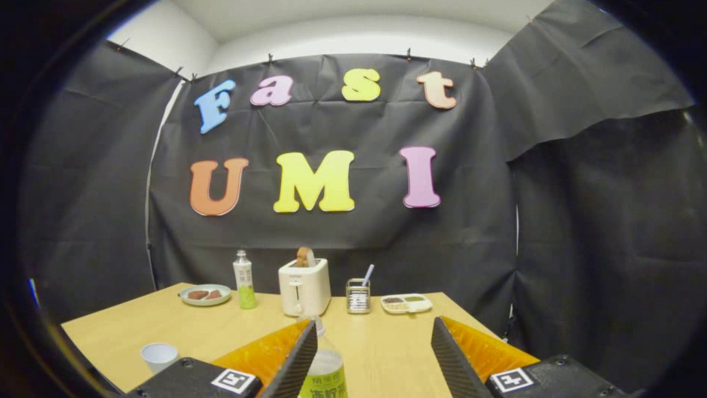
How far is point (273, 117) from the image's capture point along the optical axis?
1.040 meters

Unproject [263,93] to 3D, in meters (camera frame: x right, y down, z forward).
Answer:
(-0.477, -0.640, 1.063)

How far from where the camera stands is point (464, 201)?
922 millimetres

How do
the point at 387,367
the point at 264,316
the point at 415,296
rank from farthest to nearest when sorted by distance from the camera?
the point at 415,296, the point at 264,316, the point at 387,367

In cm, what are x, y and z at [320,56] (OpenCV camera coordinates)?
(-20.8, -93.0, 110.0)

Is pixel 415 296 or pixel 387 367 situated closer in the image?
pixel 387 367

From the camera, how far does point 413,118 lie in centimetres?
100.9

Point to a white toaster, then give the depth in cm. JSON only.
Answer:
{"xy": [303, 285], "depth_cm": 61.2}

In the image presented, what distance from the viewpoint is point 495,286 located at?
2.711ft

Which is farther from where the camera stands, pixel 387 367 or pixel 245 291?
pixel 245 291

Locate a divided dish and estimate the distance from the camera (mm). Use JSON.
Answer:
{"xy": [406, 303], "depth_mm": 665}

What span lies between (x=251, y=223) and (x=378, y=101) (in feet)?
2.787

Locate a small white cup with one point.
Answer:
(159, 356)

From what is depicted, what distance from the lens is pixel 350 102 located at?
3.424 feet

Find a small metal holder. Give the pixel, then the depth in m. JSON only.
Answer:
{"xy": [358, 296], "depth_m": 0.680}

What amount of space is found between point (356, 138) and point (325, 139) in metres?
0.139

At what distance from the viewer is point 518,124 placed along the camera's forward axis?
79.4 cm

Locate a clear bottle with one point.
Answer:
(325, 387)

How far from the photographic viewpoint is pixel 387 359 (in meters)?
0.366

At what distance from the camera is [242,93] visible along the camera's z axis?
1073 millimetres

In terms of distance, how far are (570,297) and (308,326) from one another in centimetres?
89.8

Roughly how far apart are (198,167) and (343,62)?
967mm
